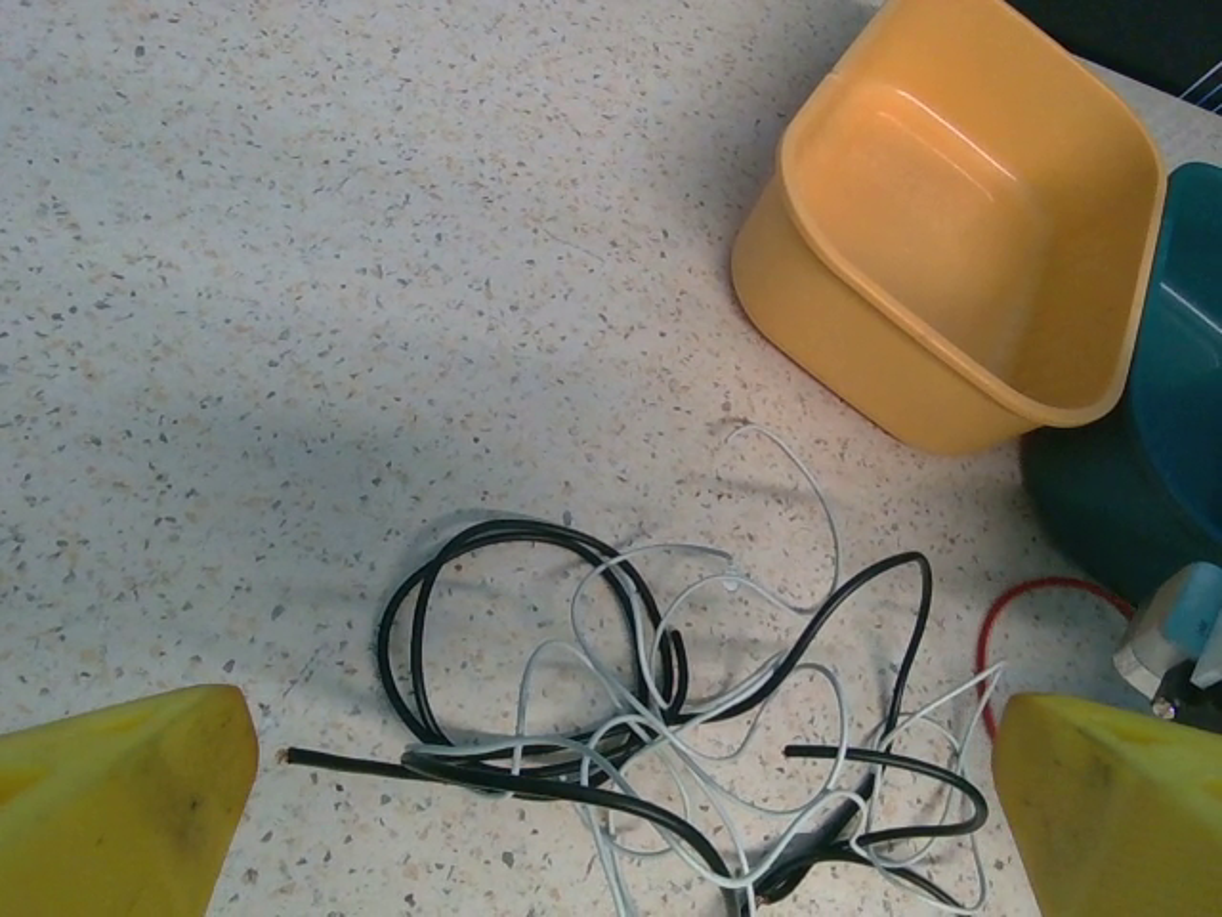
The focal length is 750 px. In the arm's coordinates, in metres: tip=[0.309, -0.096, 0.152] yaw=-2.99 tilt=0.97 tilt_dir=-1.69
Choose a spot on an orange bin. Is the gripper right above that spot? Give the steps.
Orange bin: pixel (944, 249)
Spot straight below the gripper: (458, 772)
Error right in the picture ≈ 0.227 m
Error up in the picture ≈ 0.257 m
Picture right, in the arm's axes = (cos(yaw), sin(yaw)) = (cos(-2.99), sin(-2.99)) = (-0.989, -0.151)
Picture up, in the arm's axes = (-sin(yaw), cos(yaw)) = (0.151, -0.989)
Move = error right * picture right + error up * picture up = 0.227 * (-0.989, -0.151) + 0.257 * (0.151, -0.989) = (-0.186, -0.288) m
Goal = tip + move = (0.309, -0.096) + (-0.186, -0.288) = (0.123, -0.384) m
Length of the move = sqrt((-0.186)^2 + (-0.288)^2) = 0.343 m
Lined up (within 0.02 m)? 0.343 >= 0.02, so no
